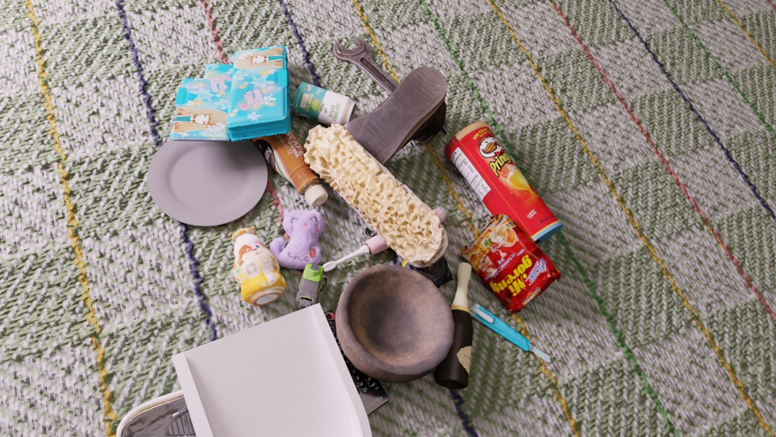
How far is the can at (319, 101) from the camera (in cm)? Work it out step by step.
Opposite edges: (292, 95), (351, 116)
True size ~ 10.4 cm
Apparent size = sqrt((351 - 292)**2 + (116 - 95)**2) = 63 px
Focal length ~ 560 px
Depth = focal length * true size / apparent size = 560 * 10.4 / 63 = 92.4 cm
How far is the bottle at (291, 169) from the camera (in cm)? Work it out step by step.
Opposite edges: (271, 135), (322, 204)
True size ~ 13.4 cm
Apparent size = sqrt((322 - 271)**2 + (204 - 135)**2) = 86 px
Depth = focal length * true size / apparent size = 560 * 13.4 / 86 = 87.3 cm
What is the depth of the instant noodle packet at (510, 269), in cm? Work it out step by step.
Opposite edges: (481, 233), (539, 295)
True size ~ 12.8 cm
Apparent size = sqrt((539 - 481)**2 + (295 - 233)**2) = 85 px
Depth = focal length * true size / apparent size = 560 * 12.8 / 85 = 84.3 cm
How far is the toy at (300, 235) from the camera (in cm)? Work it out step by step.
Opposite edges: (296, 209), (296, 269)
True size ~ 8.9 cm
Apparent size = 269 - 209 = 60 px
Depth = focal length * true size / apparent size = 560 * 8.9 / 60 = 83.1 cm
